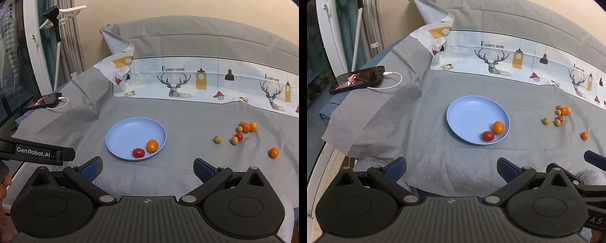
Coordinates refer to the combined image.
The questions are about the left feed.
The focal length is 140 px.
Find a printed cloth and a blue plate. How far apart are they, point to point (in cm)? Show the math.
Printed cloth: at (205, 80), depth ≈ 68.5 cm
Blue plate: at (127, 130), depth ≈ 48.5 cm
Gap across the image ≈ 46.5 cm
Depth gap = 68.5 − 48.5 = 20.0 cm
Distance = √(gap across the image² + depth gap²) = √(46.5² + 20.0²) = 50.6 cm
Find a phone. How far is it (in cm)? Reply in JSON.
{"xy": [41, 103], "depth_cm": 37.1}
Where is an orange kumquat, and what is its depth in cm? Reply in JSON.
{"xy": [152, 146], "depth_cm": 39.6}
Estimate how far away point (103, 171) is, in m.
0.362
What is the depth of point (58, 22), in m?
0.541
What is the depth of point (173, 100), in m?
0.657
